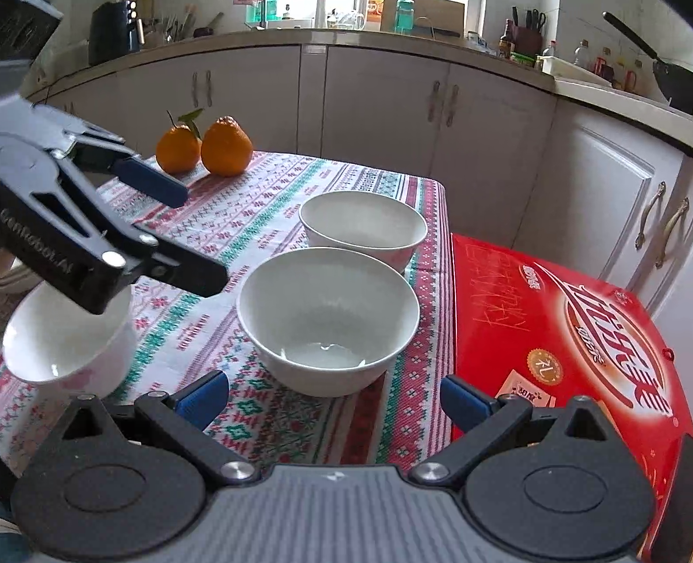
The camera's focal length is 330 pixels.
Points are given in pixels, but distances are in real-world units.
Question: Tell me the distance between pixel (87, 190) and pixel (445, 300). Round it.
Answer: 11 inches.

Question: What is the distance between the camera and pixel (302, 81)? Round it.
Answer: 37 inches.

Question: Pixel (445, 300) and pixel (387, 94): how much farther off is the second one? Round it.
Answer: 25 inches.

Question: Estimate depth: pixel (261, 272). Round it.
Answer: 8 inches.

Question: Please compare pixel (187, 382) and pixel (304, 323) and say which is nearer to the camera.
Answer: Pixel (187, 382).

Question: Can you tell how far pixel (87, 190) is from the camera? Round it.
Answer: 3 inches.

